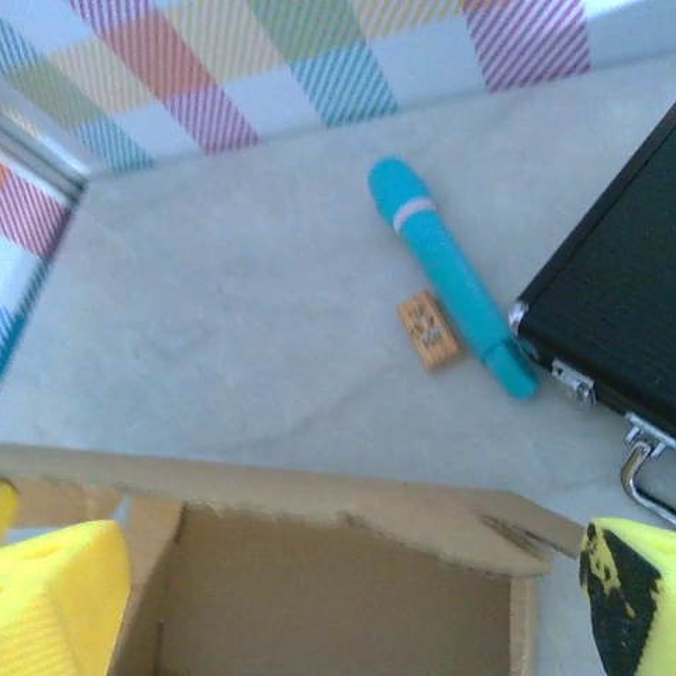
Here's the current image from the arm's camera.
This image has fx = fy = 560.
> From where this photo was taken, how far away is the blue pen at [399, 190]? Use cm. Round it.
45 centimetres.
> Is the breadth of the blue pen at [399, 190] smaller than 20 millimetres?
No.
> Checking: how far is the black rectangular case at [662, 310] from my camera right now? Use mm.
293 millimetres.
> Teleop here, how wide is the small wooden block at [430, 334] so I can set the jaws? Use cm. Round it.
3 centimetres.
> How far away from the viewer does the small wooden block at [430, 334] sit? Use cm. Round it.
41 centimetres.
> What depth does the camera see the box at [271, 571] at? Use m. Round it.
0.41 metres.
